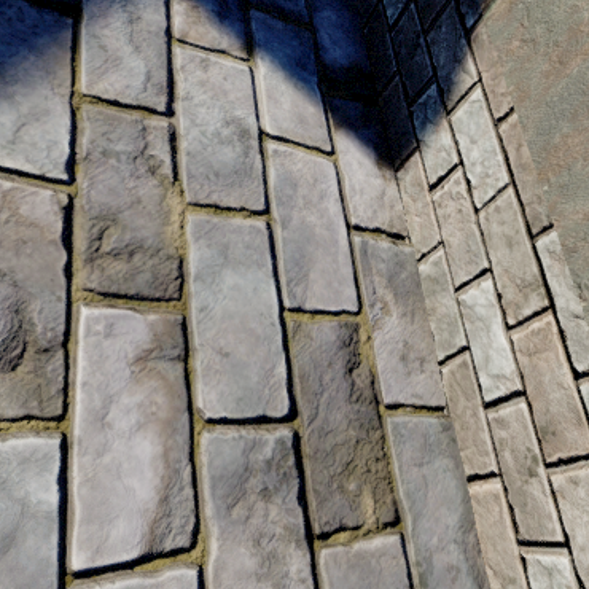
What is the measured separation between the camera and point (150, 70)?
168 centimetres

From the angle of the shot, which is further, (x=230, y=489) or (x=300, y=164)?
(x=300, y=164)

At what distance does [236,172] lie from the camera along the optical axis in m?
1.65

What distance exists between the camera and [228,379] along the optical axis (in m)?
1.30

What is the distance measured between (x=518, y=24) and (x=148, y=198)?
1.14 m

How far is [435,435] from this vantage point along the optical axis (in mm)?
1503

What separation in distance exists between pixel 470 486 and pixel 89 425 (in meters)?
1.08

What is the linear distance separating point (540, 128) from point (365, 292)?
0.66m

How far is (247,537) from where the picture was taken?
45.0 inches

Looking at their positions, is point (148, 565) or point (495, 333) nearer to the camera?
point (148, 565)

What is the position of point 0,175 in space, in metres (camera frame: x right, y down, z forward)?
(-0.73, -0.28, 1.32)

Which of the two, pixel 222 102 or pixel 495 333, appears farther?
pixel 222 102

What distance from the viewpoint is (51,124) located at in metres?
1.43

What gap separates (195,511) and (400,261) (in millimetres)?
1074

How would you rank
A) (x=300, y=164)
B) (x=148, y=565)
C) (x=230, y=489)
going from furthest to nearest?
(x=300, y=164) → (x=230, y=489) → (x=148, y=565)

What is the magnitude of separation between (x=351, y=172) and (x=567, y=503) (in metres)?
1.26

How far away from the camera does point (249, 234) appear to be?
1555 mm

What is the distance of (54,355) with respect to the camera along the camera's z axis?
1176 millimetres

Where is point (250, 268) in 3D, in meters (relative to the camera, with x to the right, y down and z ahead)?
(-0.13, -0.07, 1.50)

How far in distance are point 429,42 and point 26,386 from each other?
1703mm

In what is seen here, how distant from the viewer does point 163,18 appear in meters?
1.81

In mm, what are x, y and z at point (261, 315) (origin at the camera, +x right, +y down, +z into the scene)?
(-91, 68, 1434)

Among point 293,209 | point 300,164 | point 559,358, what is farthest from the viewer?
point 300,164
